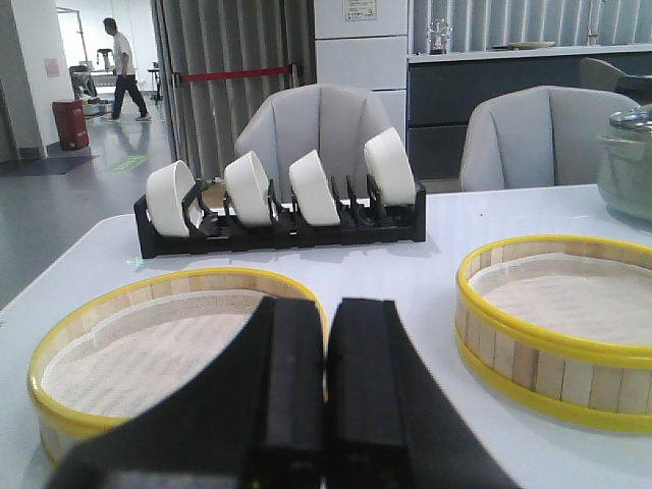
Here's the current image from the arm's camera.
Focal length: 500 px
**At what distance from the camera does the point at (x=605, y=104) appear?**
108.5 centimeters

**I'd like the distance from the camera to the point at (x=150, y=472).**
6.0 centimeters

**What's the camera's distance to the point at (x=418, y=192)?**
69.6 centimeters

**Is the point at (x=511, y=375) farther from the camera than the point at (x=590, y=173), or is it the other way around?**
The point at (x=590, y=173)

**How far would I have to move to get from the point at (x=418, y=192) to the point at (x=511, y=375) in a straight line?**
34.8 centimeters

